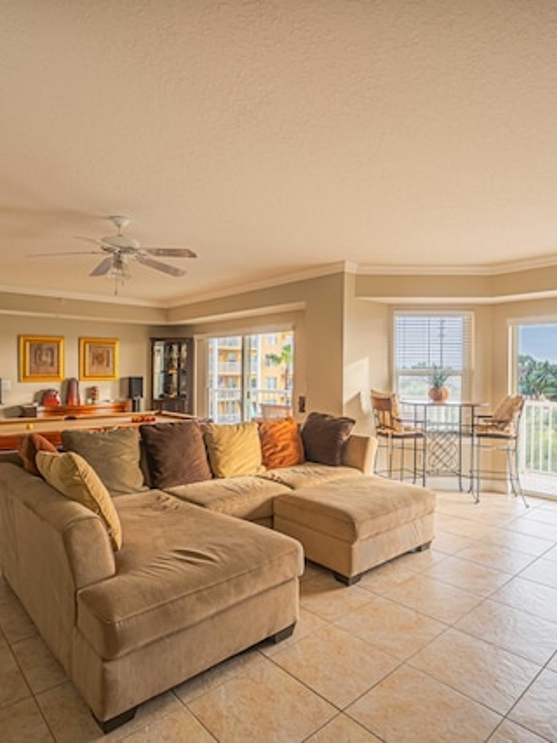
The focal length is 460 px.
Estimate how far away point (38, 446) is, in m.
2.79
